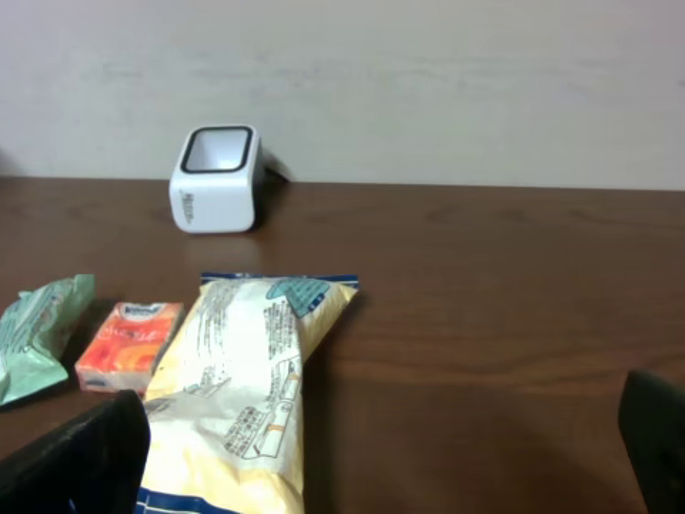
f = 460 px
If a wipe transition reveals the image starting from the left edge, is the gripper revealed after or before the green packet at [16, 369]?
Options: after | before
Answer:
after
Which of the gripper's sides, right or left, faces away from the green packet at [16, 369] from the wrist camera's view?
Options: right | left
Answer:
right
